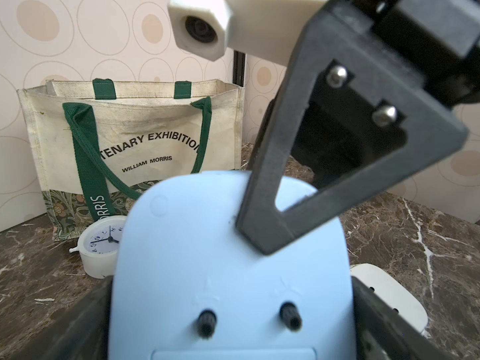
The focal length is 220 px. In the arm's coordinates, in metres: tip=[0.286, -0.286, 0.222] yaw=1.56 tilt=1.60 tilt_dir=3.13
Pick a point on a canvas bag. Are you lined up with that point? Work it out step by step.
Canvas bag: at (115, 137)
Spot straight below the gripper: (230, 286)
Gap right in the picture ≈ -0.160 m
Gap up in the picture ≈ 0.228 m
Picture right, in the arm's axes = (cos(yaw), sin(yaw)) = (cos(1.56), sin(1.56)) = (0.011, 1.000)
Picture up, in the arm's axes = (-sin(yaw), cos(yaw)) = (-1.000, 0.011)
Move = gap right × picture right + gap up × picture up = -0.160 × (0.011, 1.000) + 0.228 × (-1.000, 0.011) = (-0.230, -0.157) m
Goal = tip + move = (0.286, -0.286) + (-0.230, -0.157) = (0.056, -0.443) m
Length of the move = √((-0.230)² + (-0.157)²) = 0.278 m
Lined up (within 0.02 m)? 0.278 ≥ 0.02, so no
